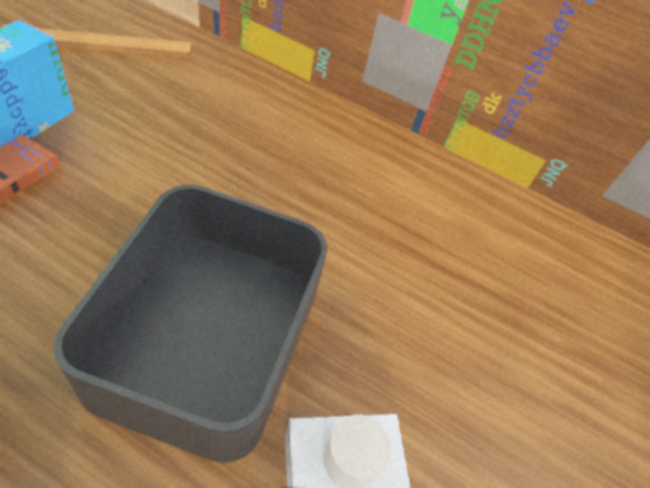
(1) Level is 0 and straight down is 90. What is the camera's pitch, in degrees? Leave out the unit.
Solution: 51
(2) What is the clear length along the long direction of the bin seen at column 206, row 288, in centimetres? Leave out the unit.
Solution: 10.8
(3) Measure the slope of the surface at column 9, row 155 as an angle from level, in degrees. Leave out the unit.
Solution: 0
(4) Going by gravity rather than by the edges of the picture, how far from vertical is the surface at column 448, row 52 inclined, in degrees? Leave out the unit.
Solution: 0
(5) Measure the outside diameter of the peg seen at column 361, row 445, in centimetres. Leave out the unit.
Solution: 2.4
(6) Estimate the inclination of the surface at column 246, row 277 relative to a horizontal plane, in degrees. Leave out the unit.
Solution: 0
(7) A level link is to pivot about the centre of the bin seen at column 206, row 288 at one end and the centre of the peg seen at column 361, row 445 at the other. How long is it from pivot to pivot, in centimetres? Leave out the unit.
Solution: 9.5
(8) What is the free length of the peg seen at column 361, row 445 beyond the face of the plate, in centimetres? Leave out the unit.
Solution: 1.9
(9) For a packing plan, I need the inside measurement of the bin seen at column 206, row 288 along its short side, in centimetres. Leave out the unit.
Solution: 8.5
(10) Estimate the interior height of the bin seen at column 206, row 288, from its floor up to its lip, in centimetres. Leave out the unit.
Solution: 4.1
